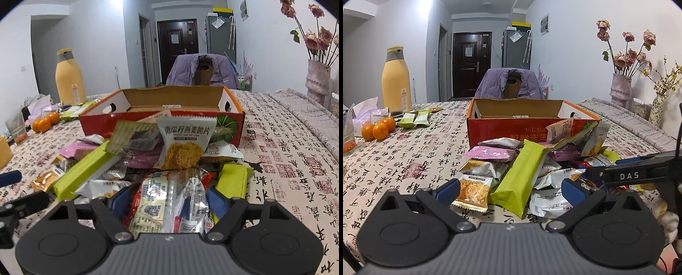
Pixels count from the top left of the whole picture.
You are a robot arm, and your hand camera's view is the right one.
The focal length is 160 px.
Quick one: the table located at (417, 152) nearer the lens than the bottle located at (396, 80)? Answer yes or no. yes
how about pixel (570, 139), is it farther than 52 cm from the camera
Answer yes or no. no
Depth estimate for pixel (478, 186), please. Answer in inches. 8.3 in
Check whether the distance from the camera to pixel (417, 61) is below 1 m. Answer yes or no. no
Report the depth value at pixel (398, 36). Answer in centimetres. 183.2 cm
